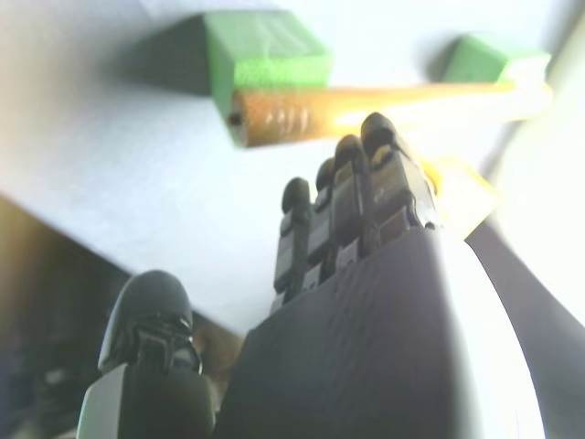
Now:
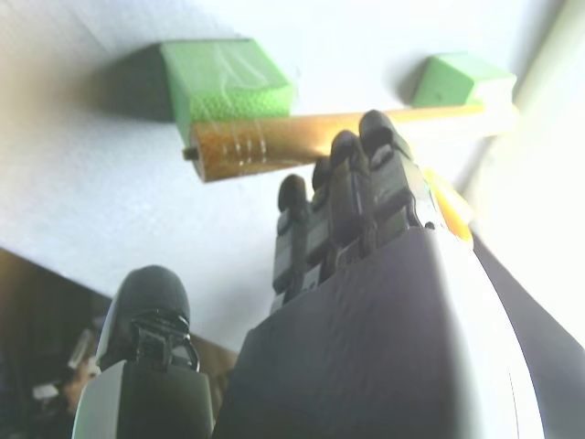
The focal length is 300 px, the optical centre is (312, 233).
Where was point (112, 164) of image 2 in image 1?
[150, 137]
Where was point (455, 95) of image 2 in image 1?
[486, 73]
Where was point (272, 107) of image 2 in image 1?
[313, 75]
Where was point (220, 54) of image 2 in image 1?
[262, 24]
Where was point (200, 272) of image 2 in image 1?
[224, 252]
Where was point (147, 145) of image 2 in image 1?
[184, 119]
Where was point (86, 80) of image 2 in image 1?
[131, 50]
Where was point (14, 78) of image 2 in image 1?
[64, 45]
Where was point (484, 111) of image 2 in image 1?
[517, 89]
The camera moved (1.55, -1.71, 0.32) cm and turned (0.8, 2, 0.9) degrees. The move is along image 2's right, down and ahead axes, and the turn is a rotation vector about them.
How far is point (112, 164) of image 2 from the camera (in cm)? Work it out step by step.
Match in image 1: (150, 137)
Lens distortion: small
With the camera's turn undone = (150, 137) rotated by (-0.8, -2, -0.9) degrees = (135, 142)
Parallax in x = 135 - 112 = 23 px
Pixels from centre = 135 - 312 = -177 px
Depth = (focal length * move right - pixels from centre * move ahead) / parallax = (300 * 1.55 - (-177) * 0.32) / 23 = (465 - (-56.64)) / 23 = 521.64 / 23 = 22.7 cm
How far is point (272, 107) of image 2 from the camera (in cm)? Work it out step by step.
Match in image 1: (313, 75)
Lens distortion: small
With the camera's turn undone = (313, 75) rotated by (-0.8, -2, -0.9) degrees = (300, 80)
Parallax in x = 300 - 272 = 28 px
Pixels from centre = 300 - 312 = -12 px
Depth = (focal length * move right - pixels from centre * move ahead) / parallax = (300 * 1.55 - (-12) * 0.32) / 28 = (465 - (-3.84)) / 28 = 468.84 / 28 = 16.7 cm
